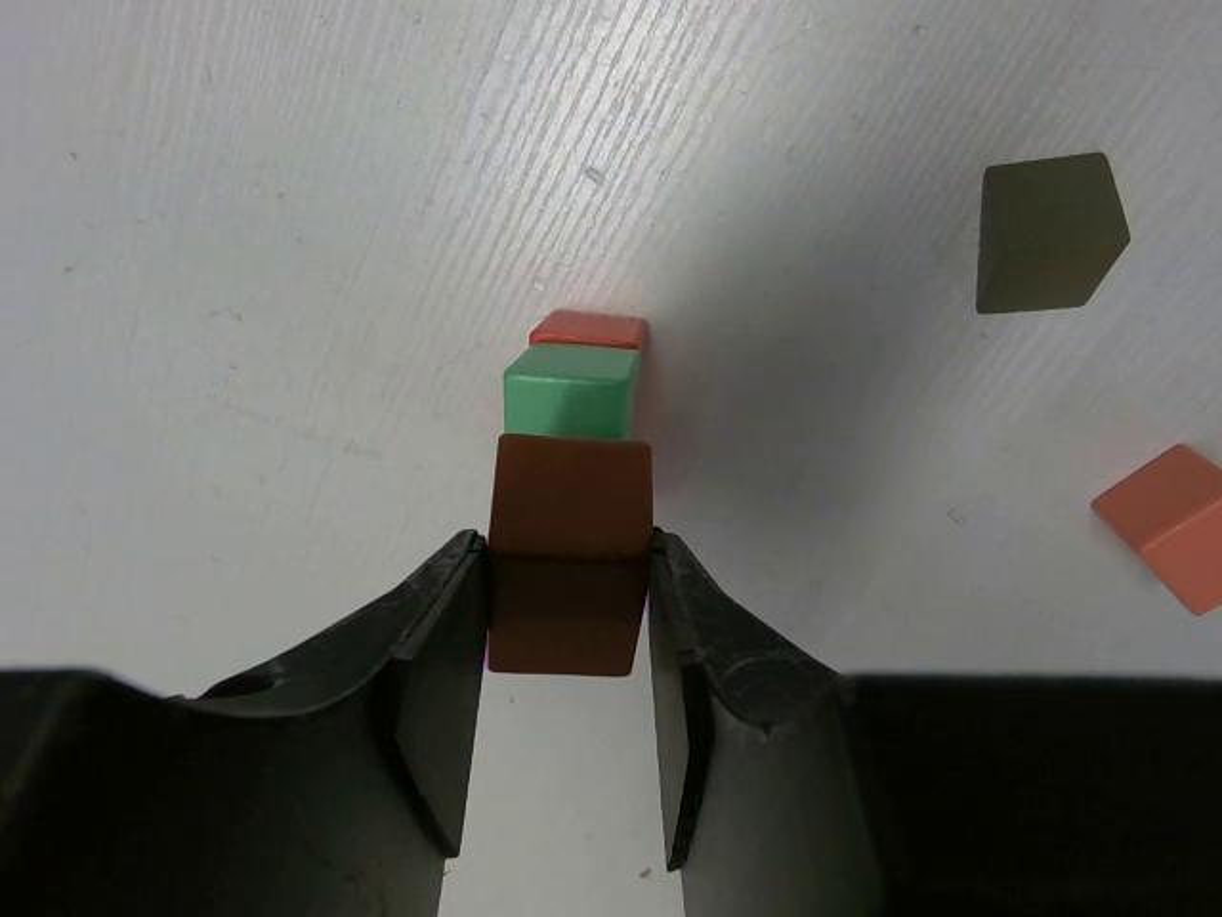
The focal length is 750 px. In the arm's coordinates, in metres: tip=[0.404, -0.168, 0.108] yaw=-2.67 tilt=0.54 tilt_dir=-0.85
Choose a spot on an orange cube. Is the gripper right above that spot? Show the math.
Orange cube: pixel (592, 329)
Where the gripper would land: (569, 550)
Gap right in the picture ≈ -0.007 m, ignoring height (the point only appears right of the landing spot because of the viewpoint)
Gap up in the picture ≈ 0.030 m
Picture right, in the arm's axes = (cos(yaw), sin(yaw)) = (cos(-2.67), sin(-2.67)) = (-0.891, -0.454)
Picture up, in the arm's axes = (-sin(yaw), cos(yaw)) = (0.454, -0.891)
Move = gap right × picture right + gap up × picture up = -0.007 × (-0.891, -0.454) + 0.030 × (0.454, -0.891) = (0.020, -0.024) m
Goal = tip + move = (0.404, -0.168) + (0.020, -0.024) = (0.424, -0.192) m
Length of the move = √(0.020² + (-0.024)²) = 0.031 m
Lined up (within 0.02 m)? 0.031 ≥ 0.02, so no
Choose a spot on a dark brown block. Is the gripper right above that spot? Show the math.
Dark brown block: pixel (566, 616)
Where the gripper would land: (569, 550)
Gap right in the picture ≈ 0.001 m
Gap up in the picture ≈ -0.009 m
Picture right, in the arm's axes = (cos(yaw), sin(yaw)) = (cos(-2.67), sin(-2.67)) = (-0.891, -0.454)
Picture up, in the arm's axes = (-sin(yaw), cos(yaw)) = (0.454, -0.891)
Move = gap right × picture right + gap up × picture up = 0.001 × (-0.891, -0.454) + (-0.009) × (0.454, -0.891) = (-0.005, 0.008) m
Goal = tip + move = (0.404, -0.168) + (-0.005, 0.008) = (0.399, -0.160) m
Length of the move = √((-0.005)² + 0.008²) = 0.009 m
Lined up (within 0.02 m)? 0.009 < 0.02, so yes
